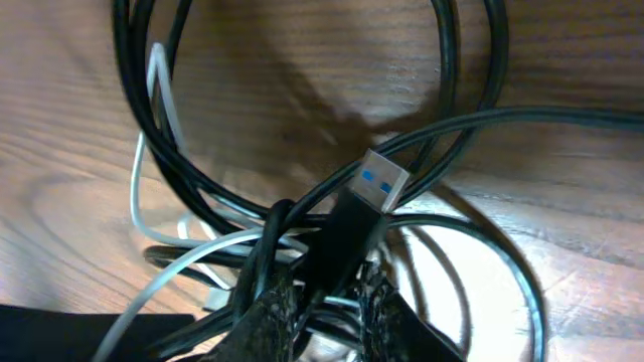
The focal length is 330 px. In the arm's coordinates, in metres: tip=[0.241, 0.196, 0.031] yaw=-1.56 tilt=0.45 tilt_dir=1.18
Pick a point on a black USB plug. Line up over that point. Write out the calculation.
Black USB plug: at (354, 229)
Spot straight below the gripper: (332, 281)
Error right in the image: about 0.007 m
Error up in the image: about 0.018 m
Image right, in the arm's axes = (cos(yaw), sin(yaw)) = (cos(-1.56), sin(-1.56)) = (0.011, -1.000)
Image up, in the arm's axes = (-sin(yaw), cos(yaw)) = (1.000, 0.011)
Move = error right * image right + error up * image up = 0.007 * (0.011, -1.000) + 0.018 * (1.000, 0.011) = (0.018, -0.007) m
Goal = tip + move = (0.241, 0.196) + (0.018, -0.007) = (0.259, 0.189) m
Length of the move = sqrt(0.018^2 + (-0.007)^2) = 0.019 m
Lined up before the move (within 0.02 m)? 0.019 < 0.02, so yes
